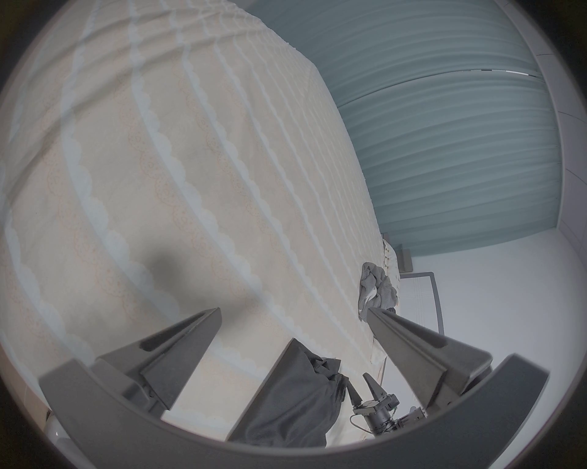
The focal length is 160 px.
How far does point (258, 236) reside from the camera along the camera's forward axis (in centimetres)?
19.1

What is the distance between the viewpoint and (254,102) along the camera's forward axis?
0.701ft

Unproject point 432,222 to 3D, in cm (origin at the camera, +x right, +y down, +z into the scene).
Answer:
(139.5, -12.7, 126.1)

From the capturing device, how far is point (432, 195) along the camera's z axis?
44.73 inches

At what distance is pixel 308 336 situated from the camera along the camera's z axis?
23.8 centimetres

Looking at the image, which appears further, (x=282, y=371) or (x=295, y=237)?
(x=295, y=237)

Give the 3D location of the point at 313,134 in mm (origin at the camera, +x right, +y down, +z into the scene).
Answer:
(58, -278, 392)

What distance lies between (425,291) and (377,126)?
4.888 ft

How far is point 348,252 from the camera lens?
1.469ft

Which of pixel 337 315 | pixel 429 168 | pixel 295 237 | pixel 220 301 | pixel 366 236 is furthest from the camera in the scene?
pixel 429 168

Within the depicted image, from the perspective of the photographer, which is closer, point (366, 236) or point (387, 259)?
point (366, 236)

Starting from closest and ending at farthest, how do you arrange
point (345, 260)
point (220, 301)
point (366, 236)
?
point (220, 301) → point (345, 260) → point (366, 236)

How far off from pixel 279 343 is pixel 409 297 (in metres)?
1.48

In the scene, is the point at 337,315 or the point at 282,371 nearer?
the point at 282,371

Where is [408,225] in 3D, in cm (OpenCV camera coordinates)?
(118.4, -9.6, 140.7)

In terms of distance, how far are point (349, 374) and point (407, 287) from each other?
4.116 feet

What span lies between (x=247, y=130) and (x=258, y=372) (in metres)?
0.32

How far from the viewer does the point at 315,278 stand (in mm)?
282

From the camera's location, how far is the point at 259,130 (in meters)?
0.22

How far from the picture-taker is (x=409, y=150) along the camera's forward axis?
41.20 inches

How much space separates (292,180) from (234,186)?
0.404 ft

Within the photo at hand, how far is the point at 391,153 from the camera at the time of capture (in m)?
1.13

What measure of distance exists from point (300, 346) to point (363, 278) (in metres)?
0.41
